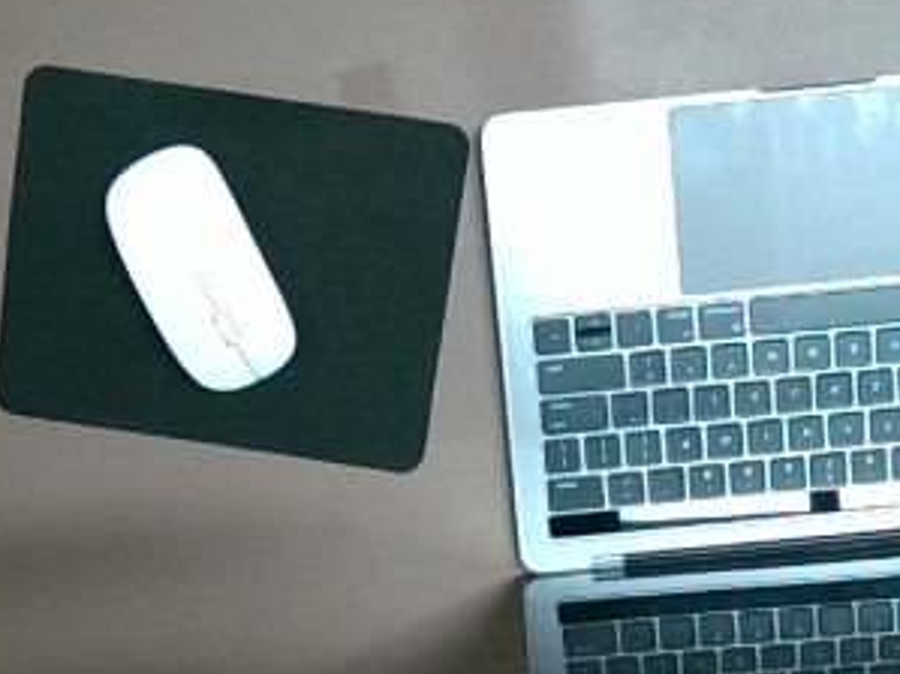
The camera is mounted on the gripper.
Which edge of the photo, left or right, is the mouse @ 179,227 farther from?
Right.

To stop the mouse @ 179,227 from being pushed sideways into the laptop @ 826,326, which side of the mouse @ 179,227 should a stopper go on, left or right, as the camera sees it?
Right.

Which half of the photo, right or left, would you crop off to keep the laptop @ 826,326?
Left.

